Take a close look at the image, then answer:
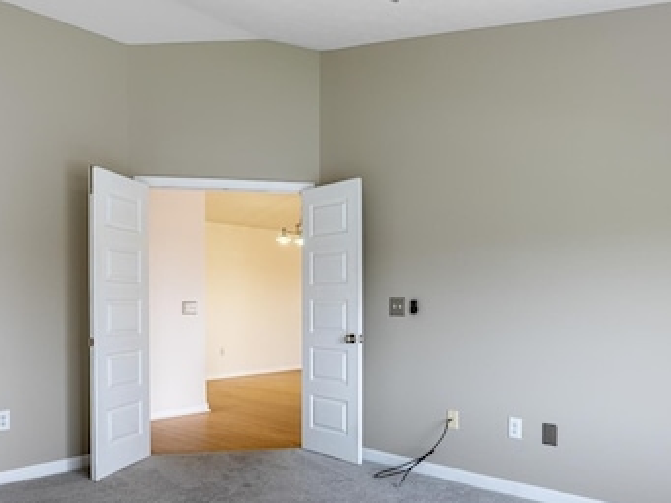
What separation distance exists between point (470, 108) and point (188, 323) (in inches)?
144

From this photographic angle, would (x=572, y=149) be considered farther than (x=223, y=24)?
No

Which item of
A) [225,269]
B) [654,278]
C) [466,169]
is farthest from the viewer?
[225,269]

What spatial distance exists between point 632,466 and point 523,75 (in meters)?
2.34

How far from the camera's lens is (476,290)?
11.8 feet

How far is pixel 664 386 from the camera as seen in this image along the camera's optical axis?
2954mm

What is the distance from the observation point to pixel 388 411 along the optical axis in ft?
12.9

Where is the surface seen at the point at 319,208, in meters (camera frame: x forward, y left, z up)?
(4.24, 0.13, 0.31)

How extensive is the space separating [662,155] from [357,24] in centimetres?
201

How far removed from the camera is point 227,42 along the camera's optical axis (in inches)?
170

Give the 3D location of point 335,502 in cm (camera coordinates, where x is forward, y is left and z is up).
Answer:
(316, 0, -149)

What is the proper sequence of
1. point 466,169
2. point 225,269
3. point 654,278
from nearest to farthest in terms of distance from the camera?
point 654,278
point 466,169
point 225,269

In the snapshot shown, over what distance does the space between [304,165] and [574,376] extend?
2.45 m

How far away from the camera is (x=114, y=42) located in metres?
4.10

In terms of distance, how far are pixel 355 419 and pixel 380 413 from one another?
0.64ft

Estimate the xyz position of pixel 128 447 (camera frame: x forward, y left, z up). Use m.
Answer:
(3.73, 1.48, -1.39)

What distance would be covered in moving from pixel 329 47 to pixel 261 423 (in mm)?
3369

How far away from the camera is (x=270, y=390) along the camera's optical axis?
23.9 feet

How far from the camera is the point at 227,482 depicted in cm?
346

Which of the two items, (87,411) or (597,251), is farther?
(87,411)

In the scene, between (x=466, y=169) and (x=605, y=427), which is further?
(x=466, y=169)

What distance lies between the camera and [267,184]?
434 cm

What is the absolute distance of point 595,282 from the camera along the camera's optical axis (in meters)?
3.19
